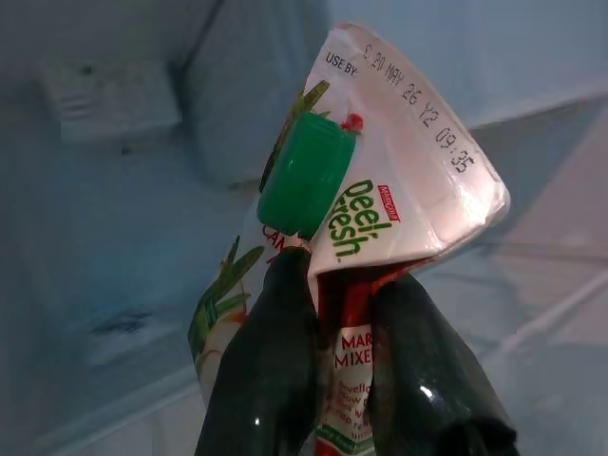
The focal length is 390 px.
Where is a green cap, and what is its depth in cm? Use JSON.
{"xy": [307, 175], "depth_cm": 7.5}
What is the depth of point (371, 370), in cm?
6.7
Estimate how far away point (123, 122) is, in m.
0.321
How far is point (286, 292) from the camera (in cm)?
6.6
